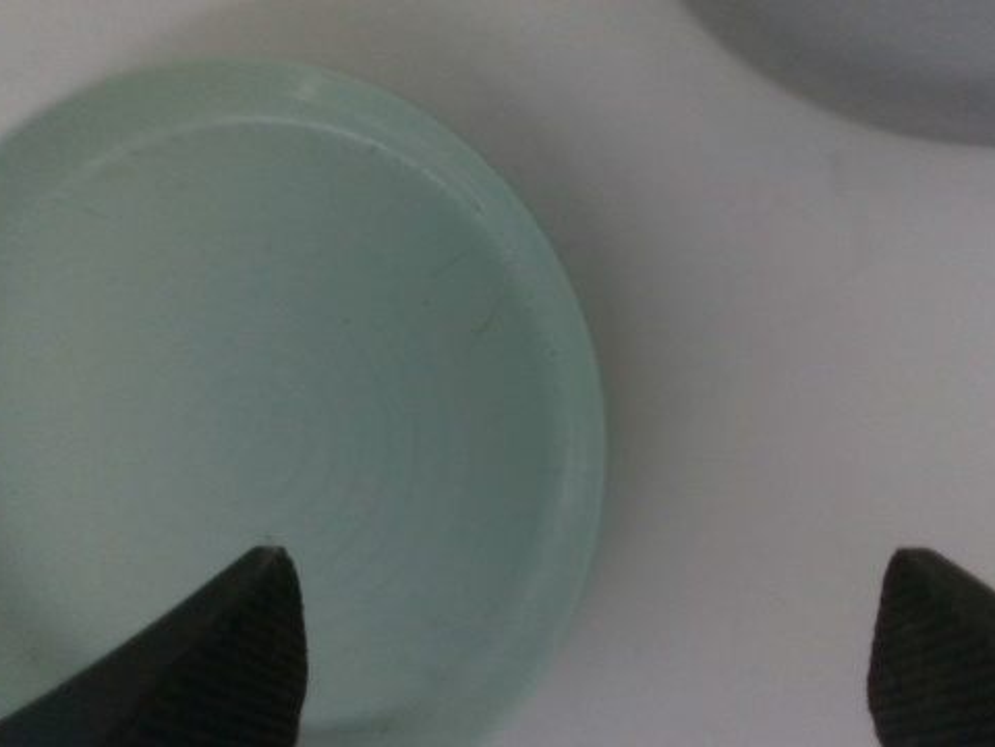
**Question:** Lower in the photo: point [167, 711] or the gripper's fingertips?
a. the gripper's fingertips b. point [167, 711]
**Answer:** b. point [167, 711]

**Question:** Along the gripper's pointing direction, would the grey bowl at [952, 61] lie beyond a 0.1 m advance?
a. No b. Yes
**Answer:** b. Yes

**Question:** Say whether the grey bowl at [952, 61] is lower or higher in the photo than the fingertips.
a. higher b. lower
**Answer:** a. higher

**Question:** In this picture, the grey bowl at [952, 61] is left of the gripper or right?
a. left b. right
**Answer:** b. right

